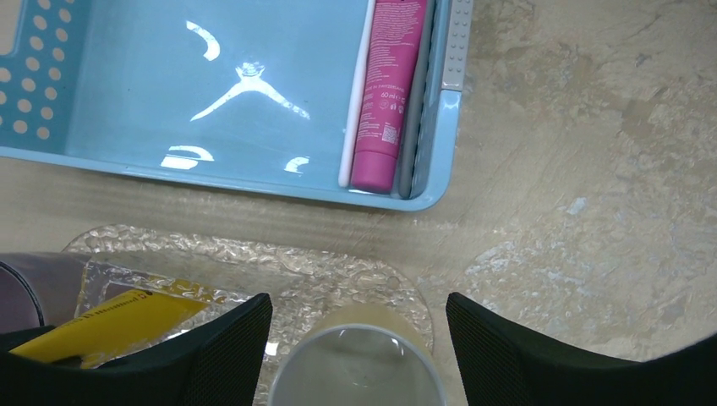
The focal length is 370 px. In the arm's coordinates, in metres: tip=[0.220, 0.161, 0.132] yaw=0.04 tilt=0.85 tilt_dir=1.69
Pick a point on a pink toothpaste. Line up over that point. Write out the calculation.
Pink toothpaste: at (374, 173)
Going straight down, the gripper lands at: (375, 275)
Offset right in the picture ≈ 0.003 m
Offset up in the picture ≈ 0.068 m
Picture right, in the arm's axes = (cos(yaw), sin(yaw)) = (cos(0.04), sin(0.04)) = (0.999, 0.040)
Picture up, in the arm's axes = (-sin(yaw), cos(yaw)) = (-0.040, 0.999)
Move = offset right · picture right + offset up · picture up = 0.003 · (0.999, 0.040) + 0.068 · (-0.040, 0.999) = (0.000, 0.068) m
Target = tip + move = (0.220, 0.161) + (0.000, 0.068) = (0.220, 0.229) m
Length of the move = √(0.000² + 0.068²) = 0.068 m
Lined up to begin with (within 0.02 m)? 0.068 ≥ 0.02, so no
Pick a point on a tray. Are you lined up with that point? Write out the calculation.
Tray: at (188, 90)
Going straight down, the gripper lands at: (375, 275)
Offset right in the picture ≈ -0.141 m
Offset up in the picture ≈ 0.142 m
Picture right, in the arm's axes = (cos(yaw), sin(yaw)) = (cos(0.04), sin(0.04)) = (0.999, 0.040)
Picture up, in the arm's axes = (-sin(yaw), cos(yaw)) = (-0.040, 0.999)
Move = offset right · picture right + offset up · picture up = -0.141 · (0.999, 0.040) + 0.142 · (-0.040, 0.999) = (-0.147, 0.136) m
Target = tip + move = (0.220, 0.161) + (-0.147, 0.136) = (0.073, 0.297) m
Length of the move = √((-0.147)² + 0.136²) = 0.200 m
Lined up (within 0.02 m)? 0.200 ≥ 0.02, so no
